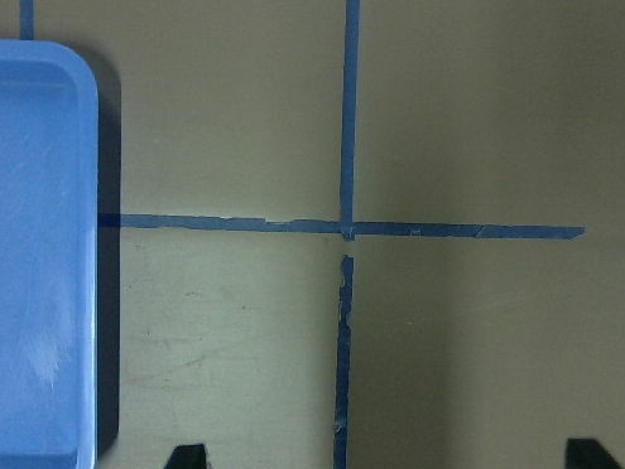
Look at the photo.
the spot at (527,208) camera depth - 17.6 inches
the spot at (277,436) depth value - 18.2 inches
the spot at (131,160) distance from lens - 17.6 inches
